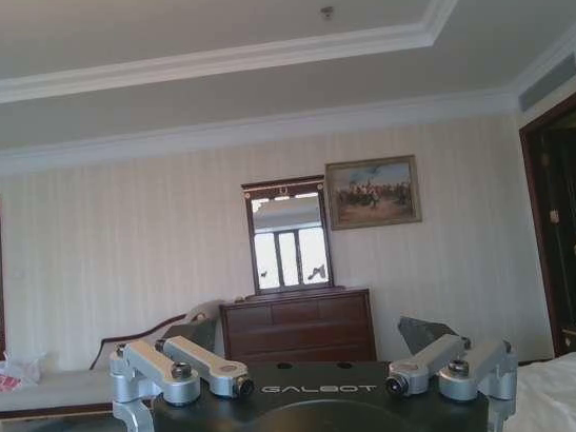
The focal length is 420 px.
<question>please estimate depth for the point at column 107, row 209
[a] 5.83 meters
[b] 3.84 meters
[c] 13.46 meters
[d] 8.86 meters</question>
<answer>b</answer>
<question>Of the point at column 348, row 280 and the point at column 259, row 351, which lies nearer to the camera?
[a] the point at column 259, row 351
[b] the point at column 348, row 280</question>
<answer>a</answer>
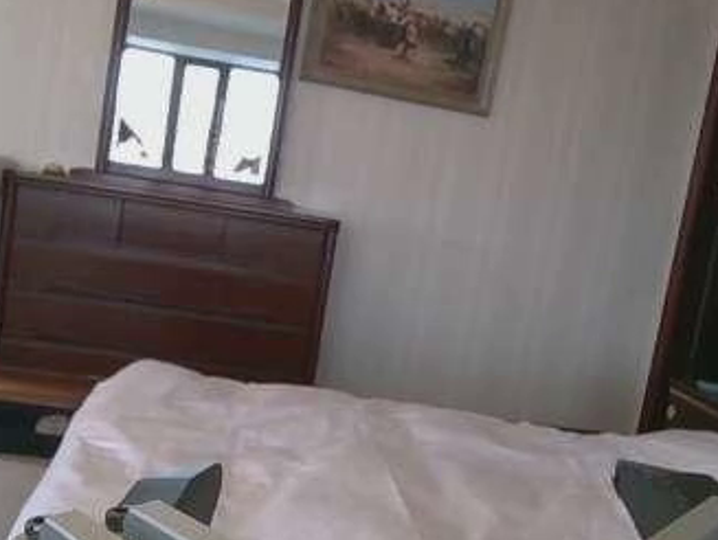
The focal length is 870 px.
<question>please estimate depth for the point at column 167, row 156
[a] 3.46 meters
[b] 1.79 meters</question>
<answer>a</answer>
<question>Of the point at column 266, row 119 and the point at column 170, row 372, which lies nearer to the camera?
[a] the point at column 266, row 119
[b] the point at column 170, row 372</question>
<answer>b</answer>
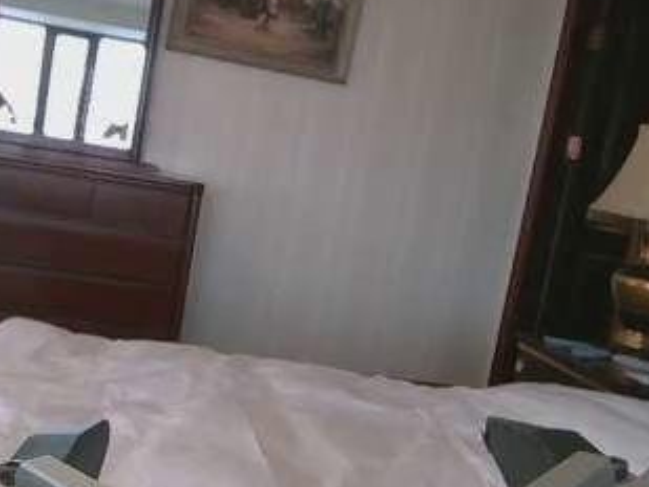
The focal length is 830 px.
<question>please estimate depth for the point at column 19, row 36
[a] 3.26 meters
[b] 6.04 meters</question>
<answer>a</answer>
